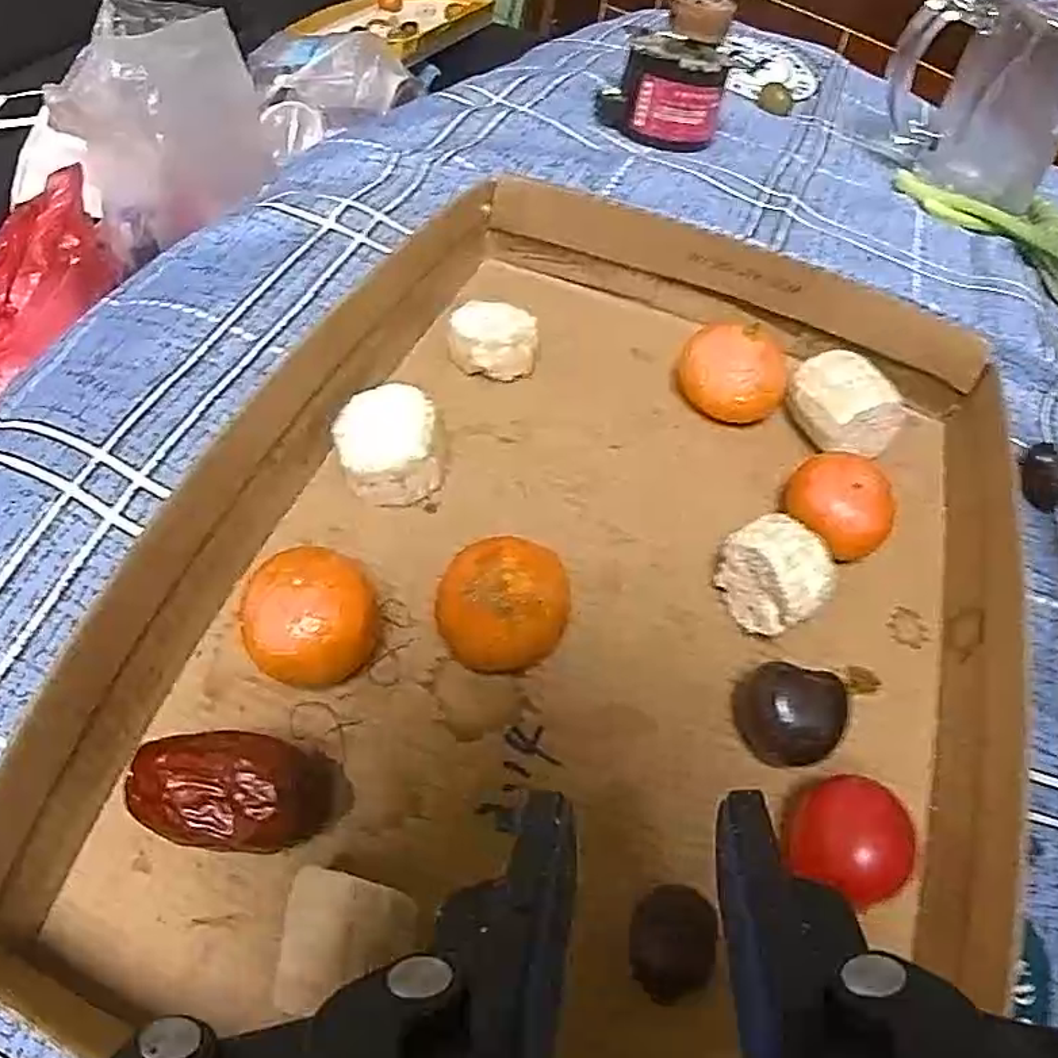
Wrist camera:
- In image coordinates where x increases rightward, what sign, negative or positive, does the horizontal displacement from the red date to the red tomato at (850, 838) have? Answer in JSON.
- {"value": "positive"}
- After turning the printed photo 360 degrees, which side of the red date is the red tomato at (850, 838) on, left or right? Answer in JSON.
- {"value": "right"}
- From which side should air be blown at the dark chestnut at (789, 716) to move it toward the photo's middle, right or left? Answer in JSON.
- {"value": "right"}
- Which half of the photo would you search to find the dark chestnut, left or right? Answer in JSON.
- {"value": "right"}
